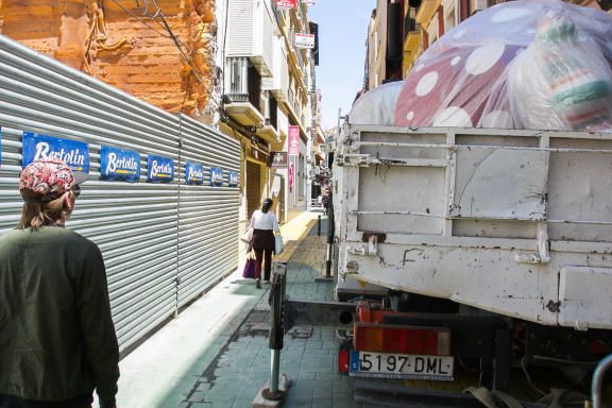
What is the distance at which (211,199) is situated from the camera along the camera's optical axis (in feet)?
31.8

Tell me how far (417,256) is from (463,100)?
4.30ft

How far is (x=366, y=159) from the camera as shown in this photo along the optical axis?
2796 millimetres

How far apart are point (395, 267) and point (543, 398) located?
1.22 m

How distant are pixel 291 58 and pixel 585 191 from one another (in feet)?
84.4

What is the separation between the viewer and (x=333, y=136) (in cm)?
536

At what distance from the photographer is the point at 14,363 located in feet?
7.00

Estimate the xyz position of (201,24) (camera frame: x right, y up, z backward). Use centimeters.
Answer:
(-258, 440, -1243)

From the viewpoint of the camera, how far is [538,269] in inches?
107

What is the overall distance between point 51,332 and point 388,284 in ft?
5.27

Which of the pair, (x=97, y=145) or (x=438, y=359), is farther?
(x=97, y=145)

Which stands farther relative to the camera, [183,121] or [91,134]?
[183,121]

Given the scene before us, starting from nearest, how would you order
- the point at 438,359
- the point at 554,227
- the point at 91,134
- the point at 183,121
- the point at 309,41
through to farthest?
1. the point at 554,227
2. the point at 438,359
3. the point at 91,134
4. the point at 183,121
5. the point at 309,41

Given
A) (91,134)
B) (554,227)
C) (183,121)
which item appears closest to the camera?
(554,227)

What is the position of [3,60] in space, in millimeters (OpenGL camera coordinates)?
(-2190, 1042, -3618)

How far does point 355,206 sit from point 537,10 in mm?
2390

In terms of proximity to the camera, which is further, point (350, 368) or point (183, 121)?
point (183, 121)

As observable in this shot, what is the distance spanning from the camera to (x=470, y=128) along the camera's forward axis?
9.20ft

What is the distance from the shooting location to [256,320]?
7543mm

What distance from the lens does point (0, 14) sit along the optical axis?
12.8 meters

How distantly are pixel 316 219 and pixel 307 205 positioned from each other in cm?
1482

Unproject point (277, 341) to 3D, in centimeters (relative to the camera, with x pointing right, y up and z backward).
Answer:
(-24, -114, -445)

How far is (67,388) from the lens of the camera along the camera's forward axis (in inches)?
84.6
